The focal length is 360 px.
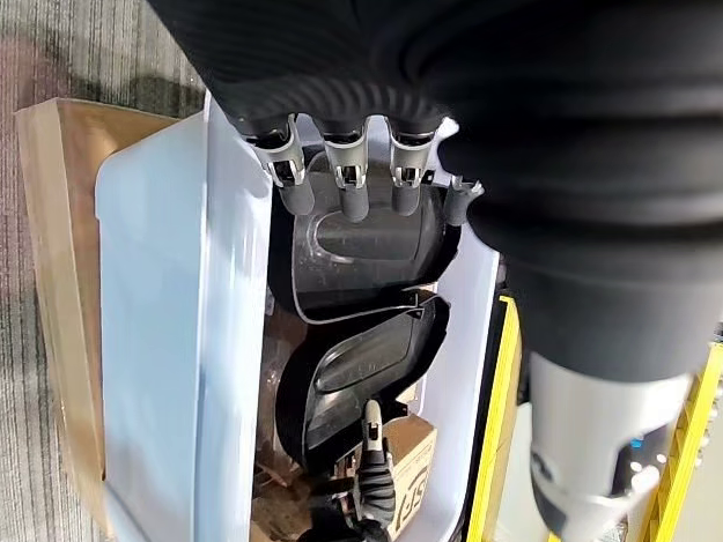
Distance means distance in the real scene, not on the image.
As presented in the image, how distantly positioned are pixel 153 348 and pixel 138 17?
1.658ft

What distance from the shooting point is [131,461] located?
12.28 inches

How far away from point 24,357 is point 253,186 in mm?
556

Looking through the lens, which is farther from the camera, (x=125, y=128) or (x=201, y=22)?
(x=125, y=128)

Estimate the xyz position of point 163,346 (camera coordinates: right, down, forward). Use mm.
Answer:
(-143, 55, 265)

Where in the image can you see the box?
(155, 281)

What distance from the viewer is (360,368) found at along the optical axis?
0.39 metres

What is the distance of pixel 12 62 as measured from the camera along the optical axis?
449mm

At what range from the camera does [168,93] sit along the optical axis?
22.48 inches

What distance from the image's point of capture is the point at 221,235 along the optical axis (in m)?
0.17

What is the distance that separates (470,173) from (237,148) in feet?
0.42

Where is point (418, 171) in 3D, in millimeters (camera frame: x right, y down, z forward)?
(25, -43, 159)

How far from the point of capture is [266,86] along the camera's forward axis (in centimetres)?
8.4

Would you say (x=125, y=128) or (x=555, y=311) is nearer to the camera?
(x=555, y=311)

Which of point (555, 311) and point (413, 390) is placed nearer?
point (555, 311)

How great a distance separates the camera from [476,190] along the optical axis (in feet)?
0.48

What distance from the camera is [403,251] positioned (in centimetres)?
40.4

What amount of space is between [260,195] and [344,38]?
0.11 m
